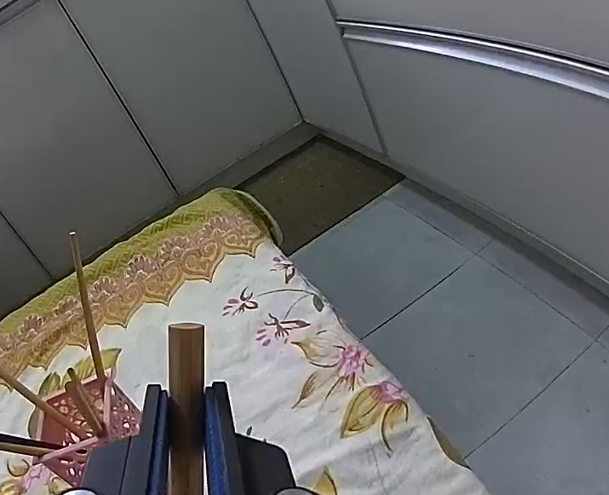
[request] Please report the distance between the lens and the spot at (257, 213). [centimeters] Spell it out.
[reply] Eighty-five centimetres
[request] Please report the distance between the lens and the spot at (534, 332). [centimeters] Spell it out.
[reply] Seventy-eight centimetres
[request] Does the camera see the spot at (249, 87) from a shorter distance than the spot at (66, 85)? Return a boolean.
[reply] False
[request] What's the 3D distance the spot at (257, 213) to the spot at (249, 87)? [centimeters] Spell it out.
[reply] Sixty centimetres
